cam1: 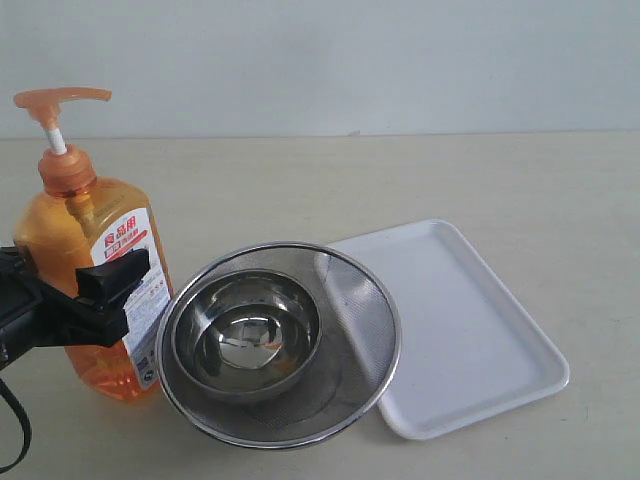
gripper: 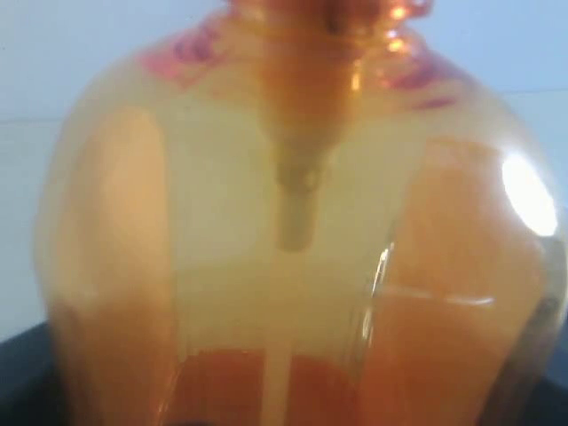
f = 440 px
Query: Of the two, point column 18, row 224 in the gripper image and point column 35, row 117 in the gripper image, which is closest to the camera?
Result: Closer: point column 18, row 224 in the gripper image
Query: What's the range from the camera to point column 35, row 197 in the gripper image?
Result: It's about 37.5 centimeters away.
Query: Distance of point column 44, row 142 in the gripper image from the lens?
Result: I'd estimate 45.4 centimeters.
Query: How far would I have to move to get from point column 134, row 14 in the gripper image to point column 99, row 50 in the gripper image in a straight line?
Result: Best guess: 5.4 centimeters.
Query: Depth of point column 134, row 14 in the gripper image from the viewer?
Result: About 46.7 centimeters.
